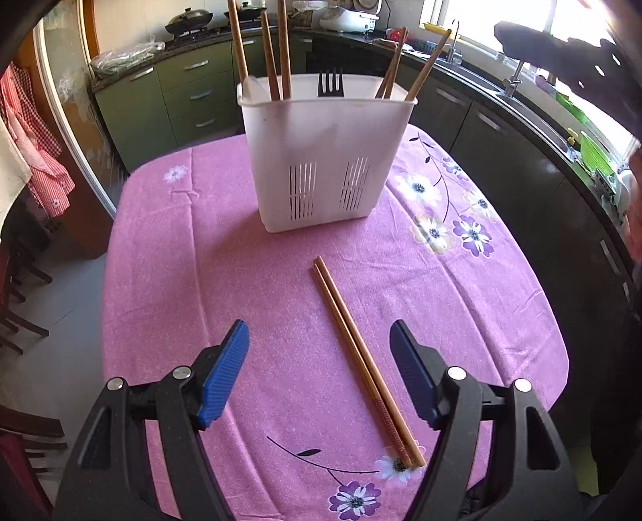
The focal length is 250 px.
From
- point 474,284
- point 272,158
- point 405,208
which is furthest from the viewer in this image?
point 405,208

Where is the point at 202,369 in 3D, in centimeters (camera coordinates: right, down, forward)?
(-4.2, 3.9, 7.7)

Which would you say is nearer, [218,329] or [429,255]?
[218,329]

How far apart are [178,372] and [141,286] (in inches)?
8.60

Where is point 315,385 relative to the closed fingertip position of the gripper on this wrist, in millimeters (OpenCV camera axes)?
(-3, 73, 68)

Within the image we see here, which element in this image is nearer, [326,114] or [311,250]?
[326,114]

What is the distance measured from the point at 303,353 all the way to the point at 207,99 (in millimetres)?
1671

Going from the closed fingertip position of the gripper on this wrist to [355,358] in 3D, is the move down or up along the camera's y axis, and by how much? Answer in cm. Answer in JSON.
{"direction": "down", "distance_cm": 5.2}

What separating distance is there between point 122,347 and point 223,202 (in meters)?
0.216

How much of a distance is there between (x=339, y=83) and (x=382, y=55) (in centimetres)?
95.1

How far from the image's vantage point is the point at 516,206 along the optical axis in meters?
0.641

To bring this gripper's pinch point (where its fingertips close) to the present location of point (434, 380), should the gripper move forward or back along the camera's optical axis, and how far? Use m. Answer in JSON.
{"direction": "back", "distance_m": 0.060}

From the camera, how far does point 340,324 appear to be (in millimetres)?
227

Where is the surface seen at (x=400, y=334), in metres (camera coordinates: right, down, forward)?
(0.036, 0.031, 0.101)

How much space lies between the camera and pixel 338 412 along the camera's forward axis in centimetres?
18.7

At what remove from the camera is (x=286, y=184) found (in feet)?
0.696

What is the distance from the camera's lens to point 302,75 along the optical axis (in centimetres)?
17.1

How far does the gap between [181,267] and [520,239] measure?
3.246 feet

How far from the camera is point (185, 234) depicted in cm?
26.7

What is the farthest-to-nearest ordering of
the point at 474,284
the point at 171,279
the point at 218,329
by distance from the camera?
the point at 474,284 → the point at 171,279 → the point at 218,329

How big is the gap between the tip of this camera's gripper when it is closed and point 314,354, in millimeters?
95

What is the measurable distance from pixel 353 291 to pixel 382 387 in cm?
9.9

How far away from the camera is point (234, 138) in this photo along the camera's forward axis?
0.374m

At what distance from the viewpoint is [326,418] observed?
0.184m

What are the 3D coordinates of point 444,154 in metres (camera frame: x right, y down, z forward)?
(0.242, -0.208, 0.397)

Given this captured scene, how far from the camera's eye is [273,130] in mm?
158
